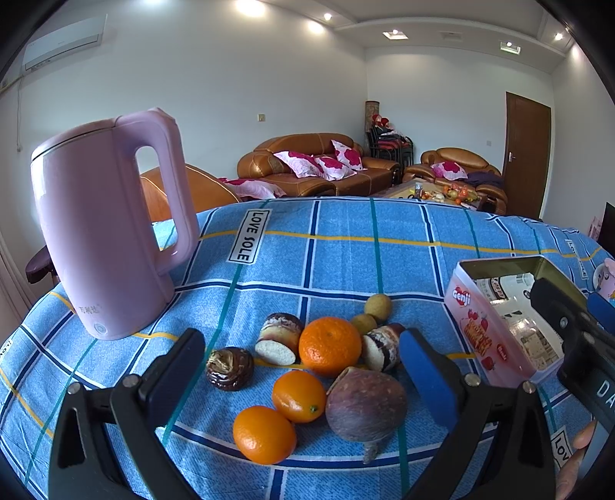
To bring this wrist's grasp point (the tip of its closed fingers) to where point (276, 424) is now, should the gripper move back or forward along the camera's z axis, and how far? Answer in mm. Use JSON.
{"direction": "back", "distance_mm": 20}

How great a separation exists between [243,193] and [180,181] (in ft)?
3.802

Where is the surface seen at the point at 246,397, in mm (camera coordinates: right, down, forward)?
(-40, 99, 151)

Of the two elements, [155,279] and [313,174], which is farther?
[313,174]

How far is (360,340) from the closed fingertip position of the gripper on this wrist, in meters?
0.059

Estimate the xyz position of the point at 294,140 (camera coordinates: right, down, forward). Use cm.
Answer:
(-6.7, -138.9, 241.4)

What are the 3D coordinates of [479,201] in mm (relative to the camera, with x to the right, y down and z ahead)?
(1642, -569, 1650)

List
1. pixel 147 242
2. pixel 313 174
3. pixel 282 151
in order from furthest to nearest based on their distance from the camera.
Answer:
pixel 282 151, pixel 313 174, pixel 147 242

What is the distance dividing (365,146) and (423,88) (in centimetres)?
162.4

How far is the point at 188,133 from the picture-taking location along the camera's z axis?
175.3 cm

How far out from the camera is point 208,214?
0.334m

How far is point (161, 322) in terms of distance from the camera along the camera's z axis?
0.209 metres

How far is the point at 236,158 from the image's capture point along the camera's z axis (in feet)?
7.346

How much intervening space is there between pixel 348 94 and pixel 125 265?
164.26 inches

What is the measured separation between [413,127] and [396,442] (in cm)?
444.1

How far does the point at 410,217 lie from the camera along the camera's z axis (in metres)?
0.295

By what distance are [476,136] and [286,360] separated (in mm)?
4326

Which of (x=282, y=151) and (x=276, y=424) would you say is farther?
(x=282, y=151)

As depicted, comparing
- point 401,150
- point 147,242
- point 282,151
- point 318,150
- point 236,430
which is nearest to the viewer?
point 236,430

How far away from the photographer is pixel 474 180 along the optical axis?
2.402 metres

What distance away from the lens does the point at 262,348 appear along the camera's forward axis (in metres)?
0.168

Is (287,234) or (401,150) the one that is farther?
(401,150)

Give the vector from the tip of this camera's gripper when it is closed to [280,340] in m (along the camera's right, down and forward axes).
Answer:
(-0.015, 0.021, 0.033)

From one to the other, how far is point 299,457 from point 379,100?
187.96 inches

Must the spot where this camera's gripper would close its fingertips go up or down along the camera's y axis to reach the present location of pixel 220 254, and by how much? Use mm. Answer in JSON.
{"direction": "up", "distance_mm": 45}

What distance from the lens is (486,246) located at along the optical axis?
0.855ft

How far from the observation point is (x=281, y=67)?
211.2cm
